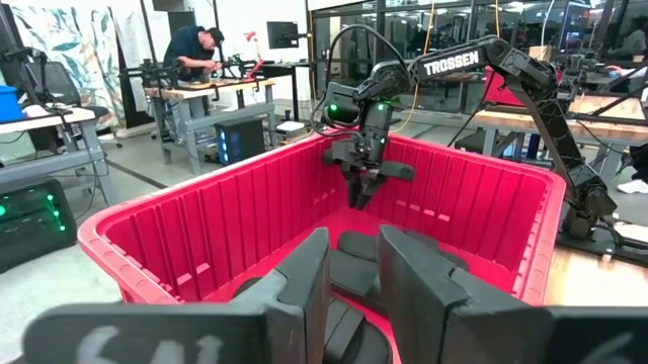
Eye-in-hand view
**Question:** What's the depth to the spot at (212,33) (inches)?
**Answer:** roughly 139.6 in

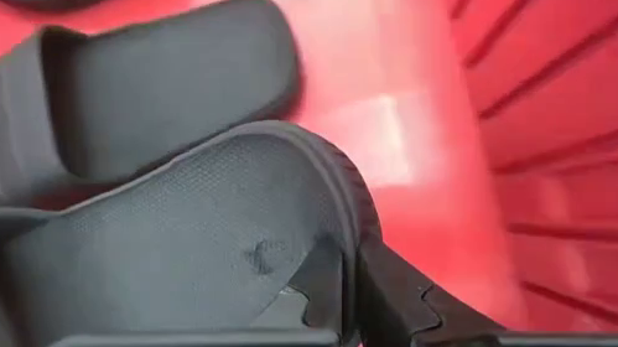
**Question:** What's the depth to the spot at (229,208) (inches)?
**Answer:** roughly 5.4 in

